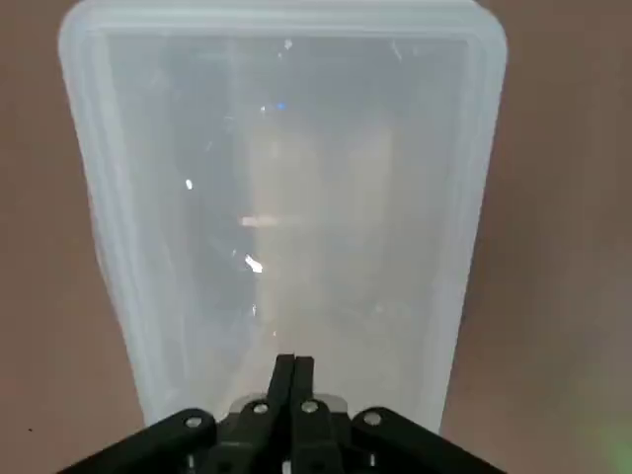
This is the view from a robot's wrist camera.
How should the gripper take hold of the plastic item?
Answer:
Grip it gently by its rim or edge, since the broad, smooth face gives the fingers little to hold.
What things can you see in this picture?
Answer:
There is a translucent plastic container and a black gripper over a brown surface.
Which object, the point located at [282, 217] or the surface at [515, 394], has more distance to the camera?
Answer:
the surface at [515, 394]
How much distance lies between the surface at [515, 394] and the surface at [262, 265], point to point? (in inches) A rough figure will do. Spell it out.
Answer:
eleven inches
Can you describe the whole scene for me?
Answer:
A translucent, whitish plastic container with rounded corners fills most of the view, resting on a plain brown surface. Small bright reflections show on its smooth plastic. The black fingers of a gripper reach in from the bottom edge, with their tips close together.
